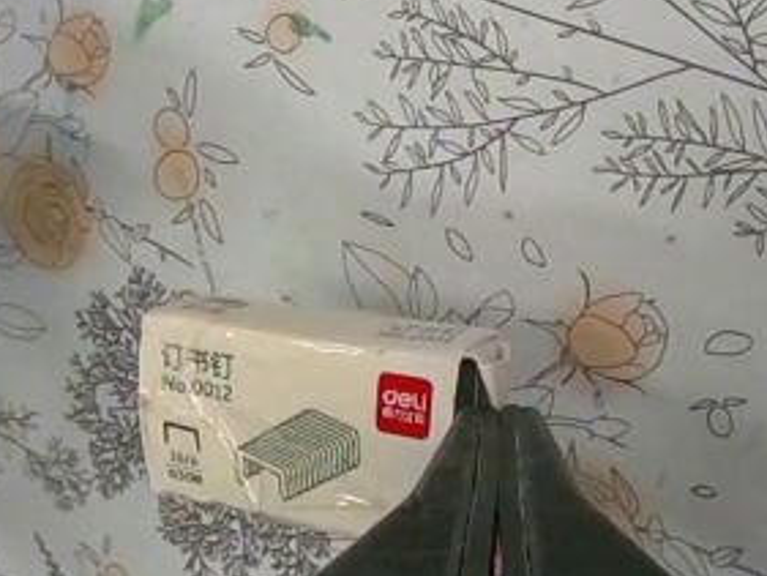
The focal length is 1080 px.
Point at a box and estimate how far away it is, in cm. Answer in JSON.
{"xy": [296, 413], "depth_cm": 15.4}
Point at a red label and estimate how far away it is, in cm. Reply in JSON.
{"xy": [405, 394], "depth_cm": 14.6}
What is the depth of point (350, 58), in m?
0.21
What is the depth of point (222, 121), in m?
0.23
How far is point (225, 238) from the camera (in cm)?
23.0
